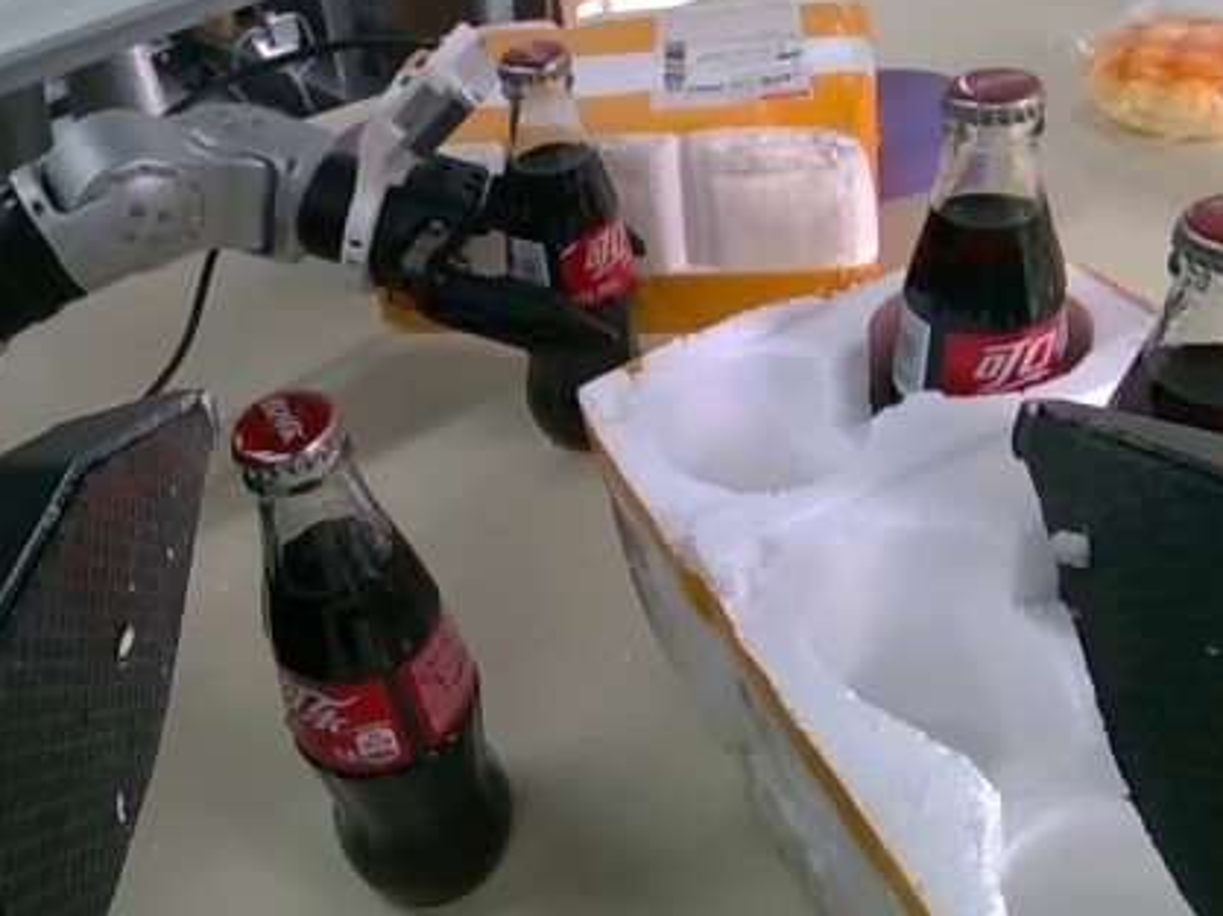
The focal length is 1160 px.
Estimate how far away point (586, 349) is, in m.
0.476
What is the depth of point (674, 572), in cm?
33.3
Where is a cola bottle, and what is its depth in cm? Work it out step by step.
Pixel: (381, 692)
Endpoints: (282, 682), (446, 610)
Span in the image = sqrt((446 - 282)^2 + (682 - 610)^2) = 179 px
Real span: about 4.7 cm
Depth = focal length * real span / span in the image = 1160 * 4.7 / 179 = 30.5 cm
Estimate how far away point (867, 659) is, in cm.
30.9
